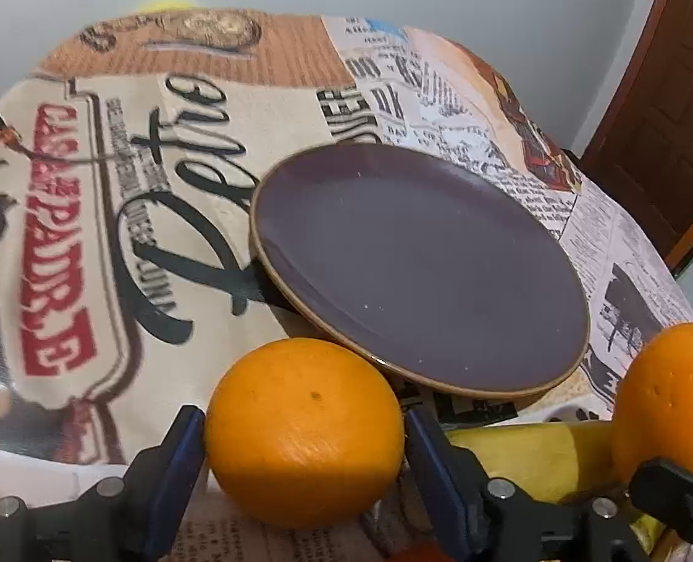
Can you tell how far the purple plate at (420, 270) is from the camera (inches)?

7.9 in

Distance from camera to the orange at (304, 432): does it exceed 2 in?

Yes

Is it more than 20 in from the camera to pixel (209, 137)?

No

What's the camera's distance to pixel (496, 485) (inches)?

2.9 in

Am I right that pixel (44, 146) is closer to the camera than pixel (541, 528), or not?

No

